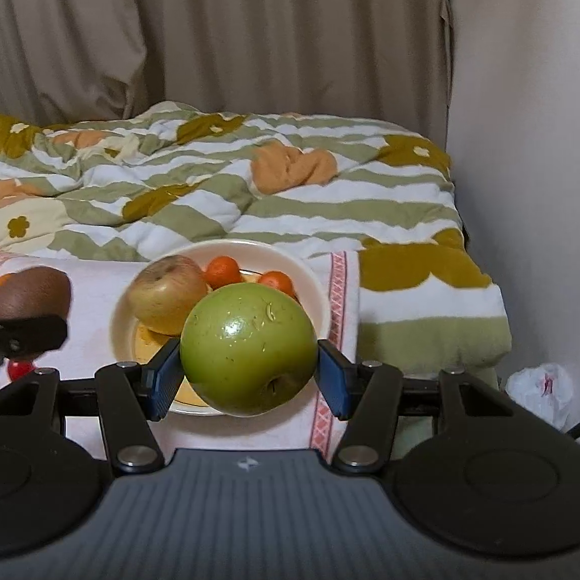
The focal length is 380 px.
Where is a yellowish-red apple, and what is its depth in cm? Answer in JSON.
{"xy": [168, 293], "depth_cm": 30.8}
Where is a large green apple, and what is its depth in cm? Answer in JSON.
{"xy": [249, 348], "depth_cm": 11.4}
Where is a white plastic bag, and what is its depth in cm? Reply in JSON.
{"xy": [542, 389], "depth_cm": 47.5}
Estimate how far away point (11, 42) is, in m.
1.223
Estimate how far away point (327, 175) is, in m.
0.899
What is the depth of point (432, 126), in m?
1.189
